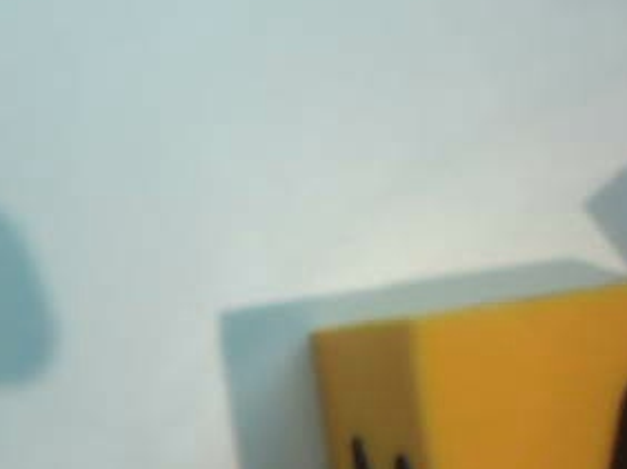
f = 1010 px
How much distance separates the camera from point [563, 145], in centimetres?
Maybe 14.5 centimetres.

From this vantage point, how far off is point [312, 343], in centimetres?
The depth is 13.4 centimetres.

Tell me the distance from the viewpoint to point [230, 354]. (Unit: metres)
Roughly 0.133 metres.

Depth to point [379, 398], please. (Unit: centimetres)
It's 10.1 centimetres away.

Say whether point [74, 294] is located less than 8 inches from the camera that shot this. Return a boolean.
True

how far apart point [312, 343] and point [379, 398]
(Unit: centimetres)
Just about 3.4 centimetres.

